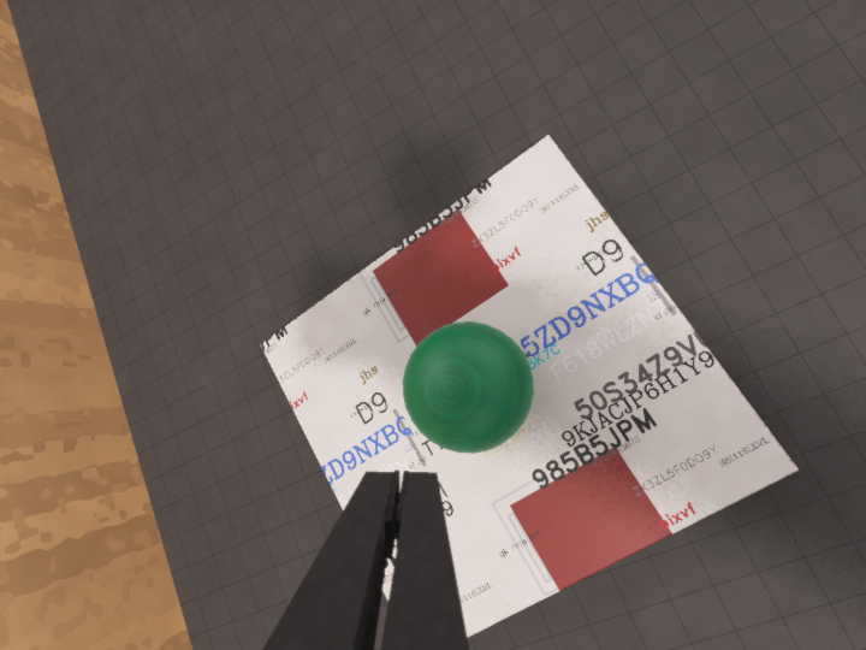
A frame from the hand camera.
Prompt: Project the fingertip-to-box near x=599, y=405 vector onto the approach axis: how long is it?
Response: Around 5.5 inches to go.

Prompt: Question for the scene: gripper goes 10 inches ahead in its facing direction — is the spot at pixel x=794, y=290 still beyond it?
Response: no

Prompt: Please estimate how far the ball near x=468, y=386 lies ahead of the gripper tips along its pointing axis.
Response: Approx. 3.9 inches.

